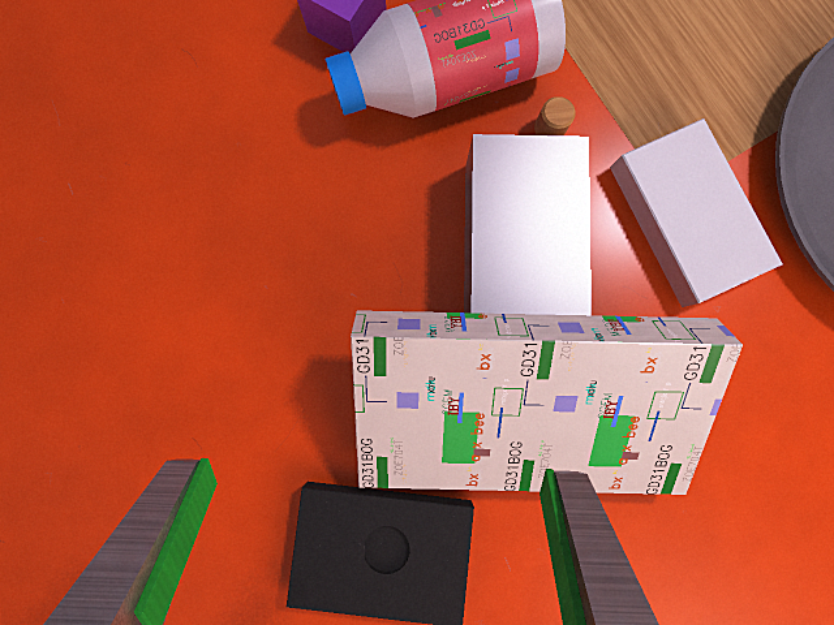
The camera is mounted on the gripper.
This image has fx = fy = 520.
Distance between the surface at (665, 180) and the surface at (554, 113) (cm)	7.1 centimetres
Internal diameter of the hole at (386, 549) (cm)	2.4 centimetres
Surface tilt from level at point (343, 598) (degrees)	0°
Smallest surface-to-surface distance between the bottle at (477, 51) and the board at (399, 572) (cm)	20.3 centimetres
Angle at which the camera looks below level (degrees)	84°
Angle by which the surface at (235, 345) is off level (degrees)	0°
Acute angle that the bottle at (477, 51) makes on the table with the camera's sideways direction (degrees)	19°
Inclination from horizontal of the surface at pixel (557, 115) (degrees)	0°
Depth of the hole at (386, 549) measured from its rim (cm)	0.4 centimetres
